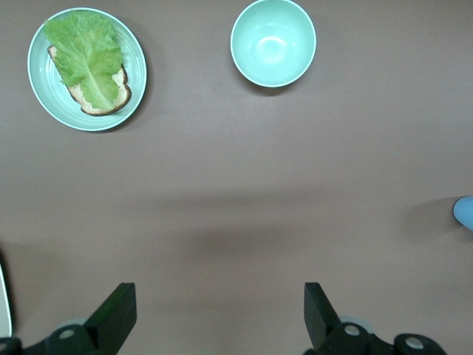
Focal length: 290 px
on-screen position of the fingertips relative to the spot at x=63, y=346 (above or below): above
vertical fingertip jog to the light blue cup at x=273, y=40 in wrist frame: up: 27 cm
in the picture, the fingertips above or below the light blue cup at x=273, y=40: below
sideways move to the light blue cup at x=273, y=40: right: 7 cm
